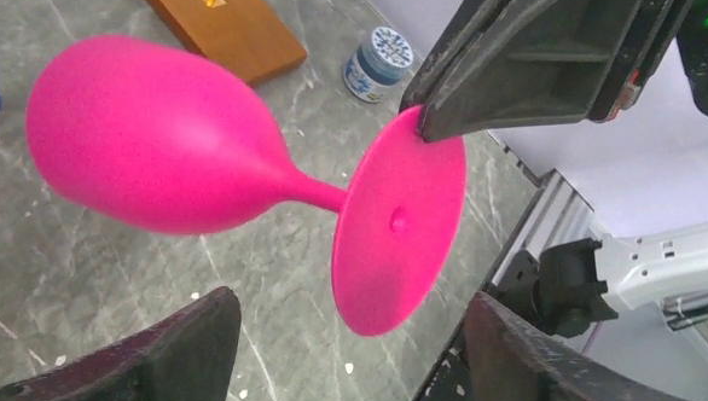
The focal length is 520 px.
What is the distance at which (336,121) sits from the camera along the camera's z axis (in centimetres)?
63.1

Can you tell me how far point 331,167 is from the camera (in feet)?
1.96

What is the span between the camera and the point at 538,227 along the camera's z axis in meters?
0.73

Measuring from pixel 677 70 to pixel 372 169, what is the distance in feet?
2.15

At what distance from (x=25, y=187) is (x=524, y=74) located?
1.363 ft

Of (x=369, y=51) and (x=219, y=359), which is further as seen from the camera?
(x=369, y=51)

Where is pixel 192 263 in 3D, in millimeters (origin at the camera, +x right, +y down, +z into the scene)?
(-144, 57, 469)

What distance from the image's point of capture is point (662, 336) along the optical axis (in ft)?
2.52

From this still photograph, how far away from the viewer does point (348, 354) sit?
0.50m

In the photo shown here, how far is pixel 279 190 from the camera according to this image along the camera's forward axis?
18.3 cm

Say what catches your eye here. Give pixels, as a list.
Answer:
- glass [151, 138]

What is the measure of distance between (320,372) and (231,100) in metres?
0.35

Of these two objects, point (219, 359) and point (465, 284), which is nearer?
point (219, 359)

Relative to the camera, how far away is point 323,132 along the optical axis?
615 millimetres

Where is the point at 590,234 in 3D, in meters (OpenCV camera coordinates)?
(0.363, 0.053, 0.786)

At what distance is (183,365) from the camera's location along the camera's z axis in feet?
0.34

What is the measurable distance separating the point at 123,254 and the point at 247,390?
0.512ft

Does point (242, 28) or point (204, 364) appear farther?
point (242, 28)
